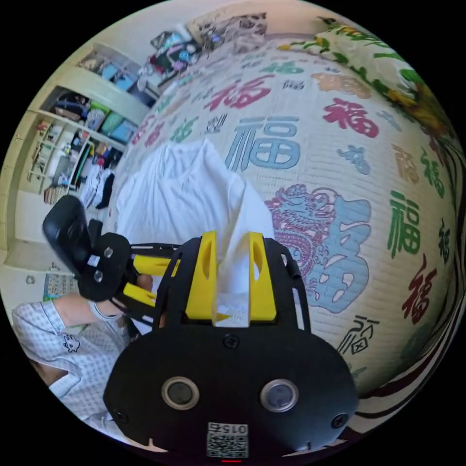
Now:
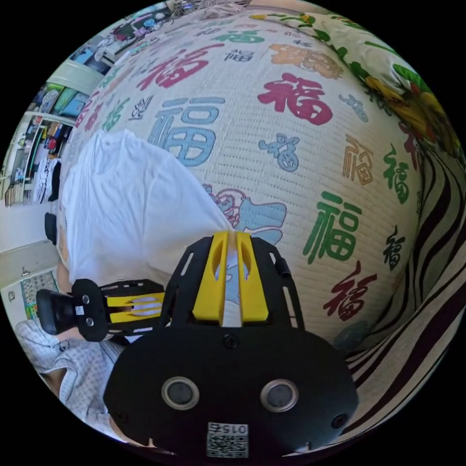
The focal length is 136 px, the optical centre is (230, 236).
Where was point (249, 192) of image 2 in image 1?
[340, 191]
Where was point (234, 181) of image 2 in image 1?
[325, 181]
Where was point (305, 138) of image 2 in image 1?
[367, 148]
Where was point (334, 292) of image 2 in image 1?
[410, 290]
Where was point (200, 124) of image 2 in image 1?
[283, 137]
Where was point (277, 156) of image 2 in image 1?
[354, 161]
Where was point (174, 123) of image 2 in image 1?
[258, 135]
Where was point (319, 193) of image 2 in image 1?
[389, 192]
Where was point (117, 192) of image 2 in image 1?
[193, 194]
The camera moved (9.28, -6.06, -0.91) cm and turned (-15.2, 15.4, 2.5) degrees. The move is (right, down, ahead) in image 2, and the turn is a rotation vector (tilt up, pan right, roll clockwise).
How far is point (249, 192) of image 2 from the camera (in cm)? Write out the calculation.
In image 1: (340, 191)
Lens distortion: too large to triangulate
Depth ≈ 19.1 cm
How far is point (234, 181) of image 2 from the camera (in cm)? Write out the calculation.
In image 1: (325, 181)
Lens distortion: too large to triangulate
Depth ≈ 19.2 cm
